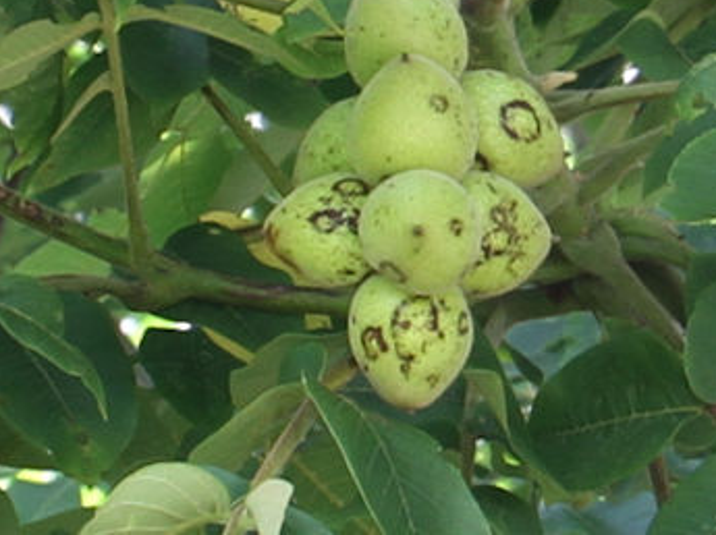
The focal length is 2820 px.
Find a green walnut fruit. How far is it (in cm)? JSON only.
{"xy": [409, 341], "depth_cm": 88.6}
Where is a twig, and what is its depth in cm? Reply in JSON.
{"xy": [113, 71], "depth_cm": 101.5}
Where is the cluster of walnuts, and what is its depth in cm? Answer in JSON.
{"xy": [418, 191], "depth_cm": 88.0}
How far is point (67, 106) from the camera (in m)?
1.128
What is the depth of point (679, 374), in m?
1.017
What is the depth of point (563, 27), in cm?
123.6
